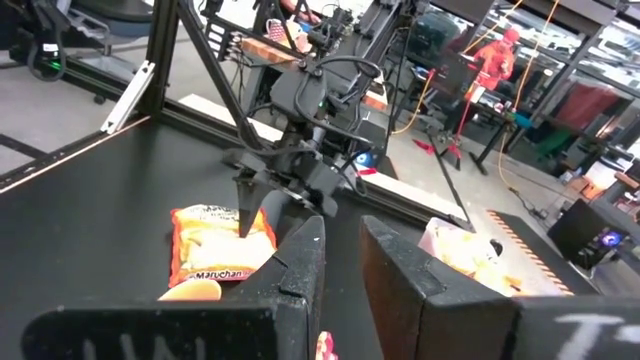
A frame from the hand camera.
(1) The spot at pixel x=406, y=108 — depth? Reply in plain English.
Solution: It's 4.38 m away.
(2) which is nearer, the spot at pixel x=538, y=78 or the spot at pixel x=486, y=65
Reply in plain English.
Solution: The spot at pixel x=486, y=65.
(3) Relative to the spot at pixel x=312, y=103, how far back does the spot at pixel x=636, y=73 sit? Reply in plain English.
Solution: The gap is 3.57 m.
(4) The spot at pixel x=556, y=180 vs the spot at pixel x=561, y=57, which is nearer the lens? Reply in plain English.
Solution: It looks like the spot at pixel x=561, y=57 is nearer.
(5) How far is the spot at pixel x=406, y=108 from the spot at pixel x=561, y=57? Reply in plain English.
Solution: Around 1.95 m, point to point.
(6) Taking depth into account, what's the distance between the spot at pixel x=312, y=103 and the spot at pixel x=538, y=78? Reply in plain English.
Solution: 4.83 m or so.
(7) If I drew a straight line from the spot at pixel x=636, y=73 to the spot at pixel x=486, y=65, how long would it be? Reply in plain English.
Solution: approx 2.08 m
